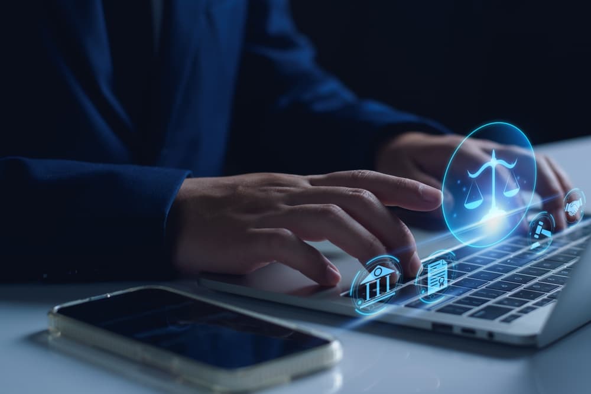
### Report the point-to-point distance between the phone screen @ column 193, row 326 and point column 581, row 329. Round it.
9 inches

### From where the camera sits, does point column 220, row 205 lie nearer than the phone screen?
no

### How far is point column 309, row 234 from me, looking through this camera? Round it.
26 inches

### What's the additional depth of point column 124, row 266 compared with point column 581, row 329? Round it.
4 inches

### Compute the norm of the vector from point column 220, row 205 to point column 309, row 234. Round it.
3 inches

